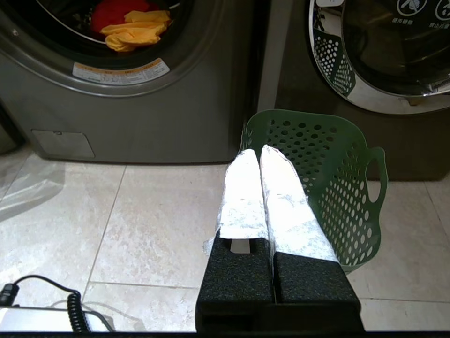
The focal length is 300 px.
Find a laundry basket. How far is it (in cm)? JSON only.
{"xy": [318, 140], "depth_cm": 80.4}
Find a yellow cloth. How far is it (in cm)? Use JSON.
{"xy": [133, 34], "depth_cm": 76.2}
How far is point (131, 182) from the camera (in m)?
1.000
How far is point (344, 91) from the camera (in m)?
0.739
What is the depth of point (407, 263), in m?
0.863
